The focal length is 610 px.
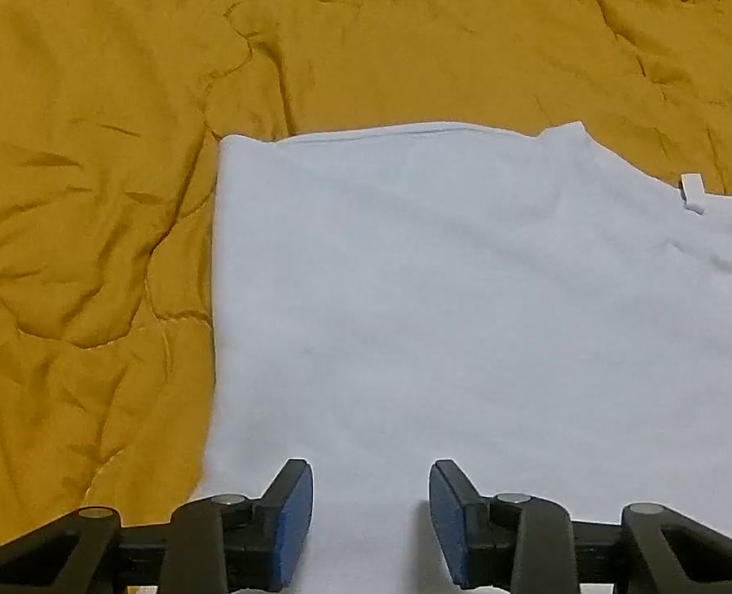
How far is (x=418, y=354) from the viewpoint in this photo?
213mm

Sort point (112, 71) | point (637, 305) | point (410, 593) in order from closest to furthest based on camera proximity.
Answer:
point (410, 593)
point (637, 305)
point (112, 71)

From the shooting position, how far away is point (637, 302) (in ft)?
0.837

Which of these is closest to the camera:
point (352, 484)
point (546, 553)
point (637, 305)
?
point (546, 553)

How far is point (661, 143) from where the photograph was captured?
37.0 centimetres

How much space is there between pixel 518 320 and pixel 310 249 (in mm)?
87

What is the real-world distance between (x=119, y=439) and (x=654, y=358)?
0.682ft

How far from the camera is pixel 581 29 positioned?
486mm

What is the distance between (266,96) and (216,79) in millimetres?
32

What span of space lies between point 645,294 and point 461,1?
33.5 centimetres

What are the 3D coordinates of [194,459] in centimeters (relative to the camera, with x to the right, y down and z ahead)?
(-5.5, 5.1, 18.3)

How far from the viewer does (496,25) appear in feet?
1.472

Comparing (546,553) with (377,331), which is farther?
(377,331)

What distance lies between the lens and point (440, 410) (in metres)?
0.197

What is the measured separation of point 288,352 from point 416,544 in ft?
0.259

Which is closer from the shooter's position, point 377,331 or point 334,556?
point 334,556

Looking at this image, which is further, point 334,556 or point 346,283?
point 346,283

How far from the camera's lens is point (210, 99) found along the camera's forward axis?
1.008 ft

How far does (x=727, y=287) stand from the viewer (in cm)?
27.9

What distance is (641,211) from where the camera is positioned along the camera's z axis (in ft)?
1.003

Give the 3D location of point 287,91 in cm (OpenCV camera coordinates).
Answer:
(-4.4, -11.5, 32.3)

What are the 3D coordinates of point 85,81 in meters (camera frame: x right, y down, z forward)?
(-0.155, -0.122, 0.298)

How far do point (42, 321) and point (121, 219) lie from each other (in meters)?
0.058
